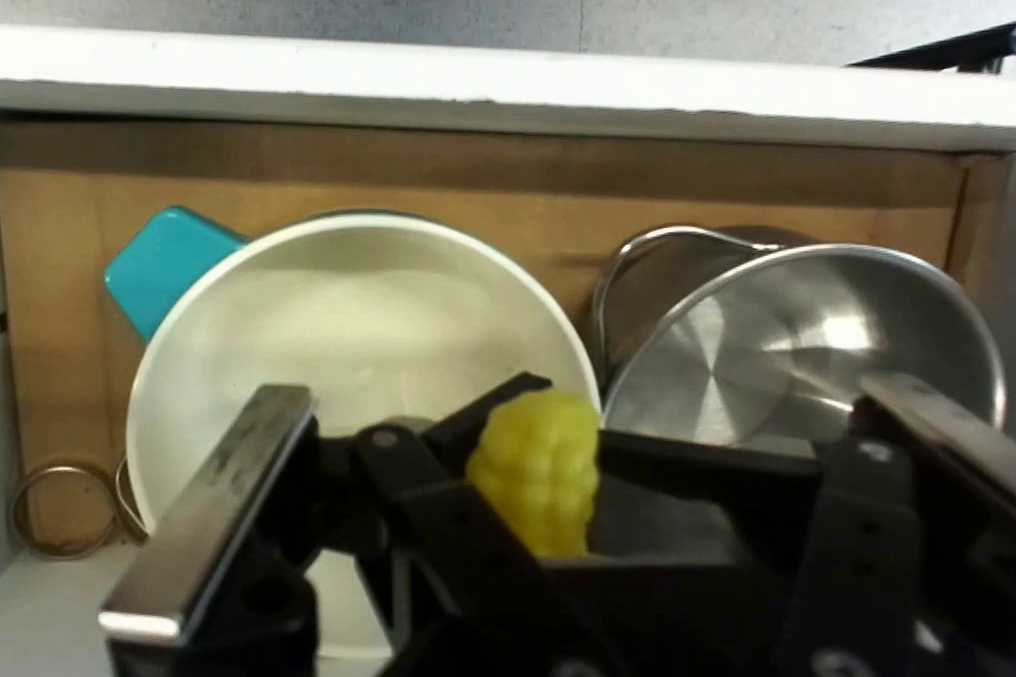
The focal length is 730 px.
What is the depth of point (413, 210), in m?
0.243
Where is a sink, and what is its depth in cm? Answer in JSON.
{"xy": [416, 72], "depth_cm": 16.5}
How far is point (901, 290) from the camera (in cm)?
21.4
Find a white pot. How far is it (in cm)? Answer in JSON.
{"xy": [356, 299], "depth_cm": 24.6}
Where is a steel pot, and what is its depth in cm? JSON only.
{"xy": [734, 356], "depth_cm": 25.1}
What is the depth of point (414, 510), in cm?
9.6
